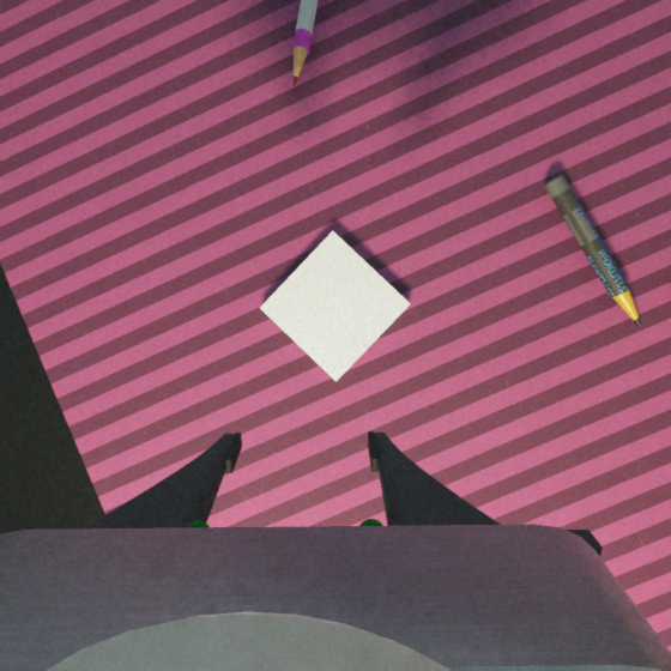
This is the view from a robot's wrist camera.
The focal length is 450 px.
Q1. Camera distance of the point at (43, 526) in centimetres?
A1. Roughly 109.9 cm

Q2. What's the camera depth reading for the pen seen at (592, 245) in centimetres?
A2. Roughly 25.7 cm

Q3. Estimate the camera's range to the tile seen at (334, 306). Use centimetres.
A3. Roughly 26.7 cm

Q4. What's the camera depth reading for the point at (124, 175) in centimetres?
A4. Roughly 28.4 cm

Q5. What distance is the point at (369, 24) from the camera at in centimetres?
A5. Roughly 27.6 cm

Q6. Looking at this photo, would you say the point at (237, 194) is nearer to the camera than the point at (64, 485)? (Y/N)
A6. Y

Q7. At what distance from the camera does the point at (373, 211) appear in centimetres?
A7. Roughly 27.5 cm

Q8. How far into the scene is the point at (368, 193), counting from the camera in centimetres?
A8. Roughly 27.5 cm

